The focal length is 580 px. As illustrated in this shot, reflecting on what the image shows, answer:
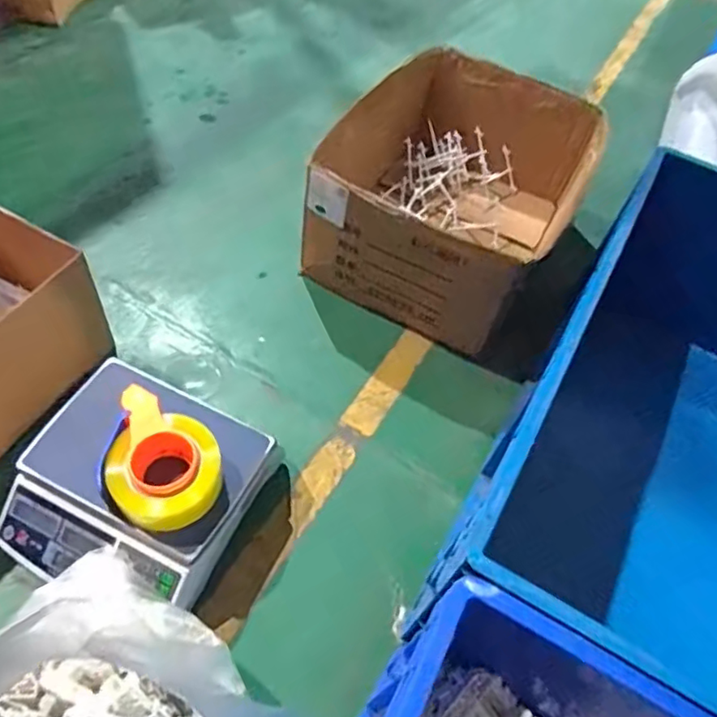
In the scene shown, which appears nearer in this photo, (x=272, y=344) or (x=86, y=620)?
(x=86, y=620)

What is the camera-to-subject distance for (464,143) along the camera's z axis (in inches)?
53.39

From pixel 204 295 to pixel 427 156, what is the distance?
61.8 centimetres

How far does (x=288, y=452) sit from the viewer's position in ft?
3.04

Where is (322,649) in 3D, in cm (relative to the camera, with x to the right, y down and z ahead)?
(-4.8, 38.6, 77.4)

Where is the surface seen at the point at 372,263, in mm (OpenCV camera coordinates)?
(25, -171, 1047)

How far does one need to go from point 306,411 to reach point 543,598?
0.55 m

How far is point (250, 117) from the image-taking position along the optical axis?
153.2 centimetres

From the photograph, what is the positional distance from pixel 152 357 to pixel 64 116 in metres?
0.87

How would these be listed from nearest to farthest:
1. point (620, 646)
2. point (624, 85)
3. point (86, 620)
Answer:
point (86, 620) → point (620, 646) → point (624, 85)

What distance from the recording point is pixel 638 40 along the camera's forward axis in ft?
6.82

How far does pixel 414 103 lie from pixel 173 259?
0.62m

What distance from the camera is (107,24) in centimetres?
171.4

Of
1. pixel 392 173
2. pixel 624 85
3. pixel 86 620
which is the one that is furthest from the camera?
pixel 624 85

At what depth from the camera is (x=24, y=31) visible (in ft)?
5.34

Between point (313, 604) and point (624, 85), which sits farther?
point (624, 85)

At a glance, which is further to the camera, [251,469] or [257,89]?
[257,89]

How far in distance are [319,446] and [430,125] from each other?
0.83m

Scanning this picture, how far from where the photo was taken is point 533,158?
132.7 centimetres

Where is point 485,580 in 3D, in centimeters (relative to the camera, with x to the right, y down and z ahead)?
(10.9, 19.0, 50.1)

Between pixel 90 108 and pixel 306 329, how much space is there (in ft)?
3.01

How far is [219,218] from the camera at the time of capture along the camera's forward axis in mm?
1243

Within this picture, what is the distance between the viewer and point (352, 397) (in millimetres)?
1000
